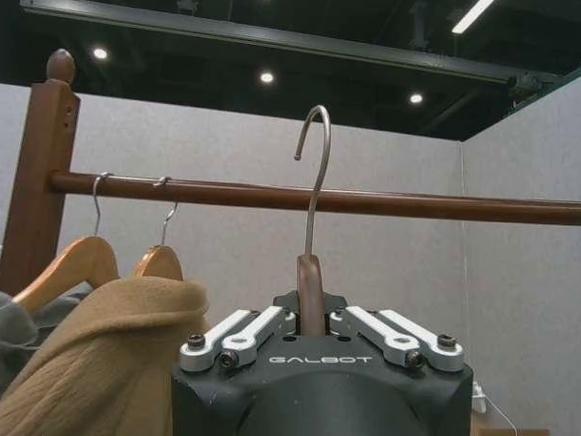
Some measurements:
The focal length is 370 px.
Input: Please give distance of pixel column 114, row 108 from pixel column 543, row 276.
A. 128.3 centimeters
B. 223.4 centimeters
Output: B.
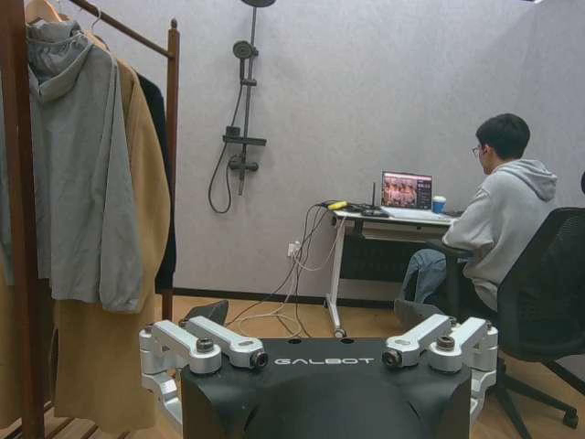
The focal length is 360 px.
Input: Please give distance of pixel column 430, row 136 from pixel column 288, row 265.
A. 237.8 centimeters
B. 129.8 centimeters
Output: B.
